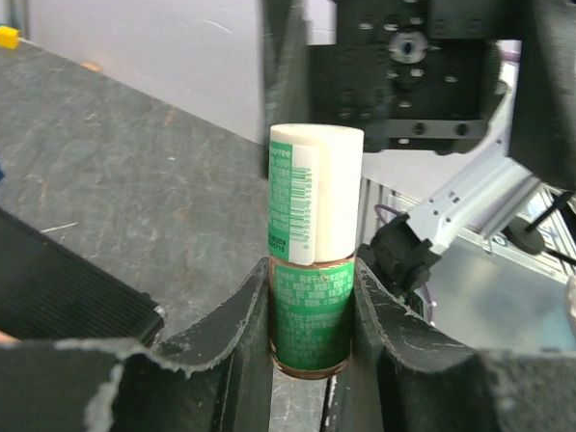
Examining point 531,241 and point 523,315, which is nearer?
point 523,315

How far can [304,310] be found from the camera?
0.11 meters

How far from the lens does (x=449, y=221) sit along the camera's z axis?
1.664ft

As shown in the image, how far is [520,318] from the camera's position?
72.7 cm

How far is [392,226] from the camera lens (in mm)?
549

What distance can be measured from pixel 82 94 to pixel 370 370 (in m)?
0.79

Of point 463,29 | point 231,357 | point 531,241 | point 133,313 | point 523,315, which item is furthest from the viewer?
point 531,241

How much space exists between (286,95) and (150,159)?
58.3 cm

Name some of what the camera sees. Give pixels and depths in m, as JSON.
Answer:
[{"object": "white cap", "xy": [320, 190], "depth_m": 0.096}, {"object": "polish bottle", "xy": [312, 313], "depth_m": 0.107}]

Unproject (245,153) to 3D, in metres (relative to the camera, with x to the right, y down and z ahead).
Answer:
(-0.078, -0.116, 0.786)

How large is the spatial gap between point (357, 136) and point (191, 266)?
0.50m

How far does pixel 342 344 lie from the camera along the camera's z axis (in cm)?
11.3

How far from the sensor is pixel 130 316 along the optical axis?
16.41 inches

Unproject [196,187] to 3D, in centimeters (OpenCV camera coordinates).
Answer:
(-14.5, -4.6, 67.7)

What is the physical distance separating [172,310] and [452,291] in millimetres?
471

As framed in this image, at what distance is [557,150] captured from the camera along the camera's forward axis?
11.9cm

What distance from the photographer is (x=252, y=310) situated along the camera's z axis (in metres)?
0.10

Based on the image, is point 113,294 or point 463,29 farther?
point 113,294
